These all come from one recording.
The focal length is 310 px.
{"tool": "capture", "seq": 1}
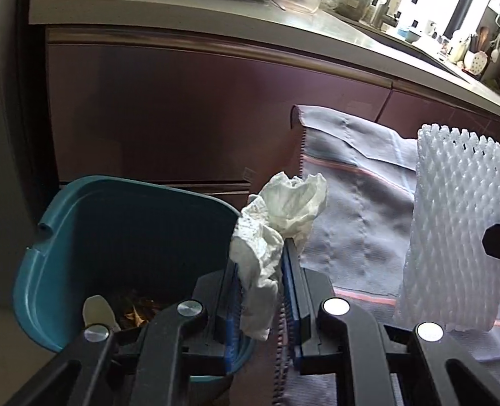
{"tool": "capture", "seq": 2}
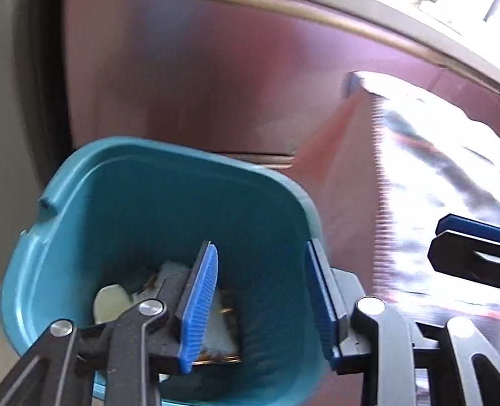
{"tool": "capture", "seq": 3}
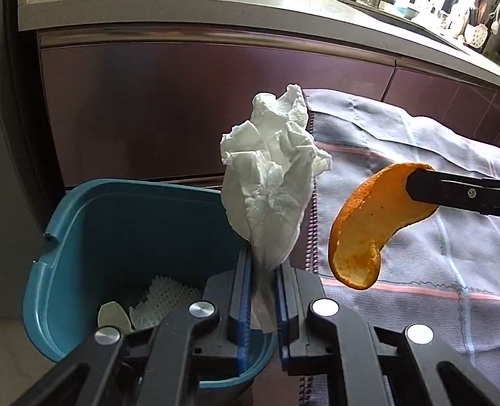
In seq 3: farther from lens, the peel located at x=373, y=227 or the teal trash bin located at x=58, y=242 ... teal trash bin
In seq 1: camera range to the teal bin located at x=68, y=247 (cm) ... 27.1
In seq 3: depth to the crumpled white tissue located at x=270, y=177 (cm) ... 10.7
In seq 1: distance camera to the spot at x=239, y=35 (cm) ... 45.0
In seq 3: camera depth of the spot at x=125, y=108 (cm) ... 47.3
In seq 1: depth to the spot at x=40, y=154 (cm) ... 50.4
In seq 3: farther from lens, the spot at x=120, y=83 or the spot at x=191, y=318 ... spot at x=120, y=83
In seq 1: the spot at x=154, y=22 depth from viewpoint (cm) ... 39.1
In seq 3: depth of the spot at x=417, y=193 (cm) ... 15.6
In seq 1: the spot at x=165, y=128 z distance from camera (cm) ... 54.3
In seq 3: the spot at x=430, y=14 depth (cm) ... 108.9
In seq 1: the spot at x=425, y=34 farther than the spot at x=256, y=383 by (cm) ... 97.8
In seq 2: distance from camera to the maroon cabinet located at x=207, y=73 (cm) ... 44.0
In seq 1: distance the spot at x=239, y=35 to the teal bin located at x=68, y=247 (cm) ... 40.4
